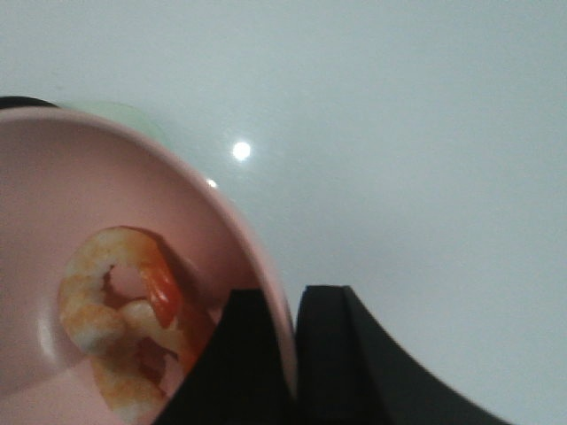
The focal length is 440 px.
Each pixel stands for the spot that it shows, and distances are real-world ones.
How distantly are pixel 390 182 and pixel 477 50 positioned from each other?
0.112 m

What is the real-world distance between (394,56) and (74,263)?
10.00 inches

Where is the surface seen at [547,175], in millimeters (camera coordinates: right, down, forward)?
(161, -16, 267)

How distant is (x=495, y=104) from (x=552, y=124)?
36 millimetres

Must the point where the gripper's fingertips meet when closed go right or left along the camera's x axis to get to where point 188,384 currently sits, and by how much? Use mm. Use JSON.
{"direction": "left", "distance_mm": 19}

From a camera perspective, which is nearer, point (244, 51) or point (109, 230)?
point (109, 230)

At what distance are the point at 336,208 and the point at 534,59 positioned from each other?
6.46 inches

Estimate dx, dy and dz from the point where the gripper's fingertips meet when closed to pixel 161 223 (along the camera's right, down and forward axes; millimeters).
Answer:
(-42, -25, 25)

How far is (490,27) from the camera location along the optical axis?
30.3cm

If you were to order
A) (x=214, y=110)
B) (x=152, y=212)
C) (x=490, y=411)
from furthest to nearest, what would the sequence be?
1. (x=214, y=110)
2. (x=490, y=411)
3. (x=152, y=212)

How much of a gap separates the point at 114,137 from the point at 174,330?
0.063 meters

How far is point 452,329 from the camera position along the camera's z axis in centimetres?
25.1

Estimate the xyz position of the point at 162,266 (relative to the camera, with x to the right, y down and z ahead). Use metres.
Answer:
(-0.039, 0.021, 0.142)

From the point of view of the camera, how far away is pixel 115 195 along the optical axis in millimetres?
139

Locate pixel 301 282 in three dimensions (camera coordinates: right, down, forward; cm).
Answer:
(1.3, 5.0, 27.3)

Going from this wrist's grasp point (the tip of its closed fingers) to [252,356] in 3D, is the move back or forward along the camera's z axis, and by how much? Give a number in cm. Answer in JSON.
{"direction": "back", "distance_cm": 3.3}

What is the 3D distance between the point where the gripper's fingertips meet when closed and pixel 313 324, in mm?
22

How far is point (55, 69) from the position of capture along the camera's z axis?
33.0 cm

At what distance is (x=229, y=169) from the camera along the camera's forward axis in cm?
30.8

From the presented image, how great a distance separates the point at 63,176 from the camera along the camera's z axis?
0.135 m

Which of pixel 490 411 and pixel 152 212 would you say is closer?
pixel 152 212

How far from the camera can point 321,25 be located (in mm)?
330

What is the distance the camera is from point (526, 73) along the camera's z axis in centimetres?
28.8

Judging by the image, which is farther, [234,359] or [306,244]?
[306,244]

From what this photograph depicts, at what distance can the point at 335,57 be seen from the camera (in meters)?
0.320

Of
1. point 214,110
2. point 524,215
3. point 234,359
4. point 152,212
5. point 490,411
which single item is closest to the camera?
point 234,359

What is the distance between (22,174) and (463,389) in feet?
0.775
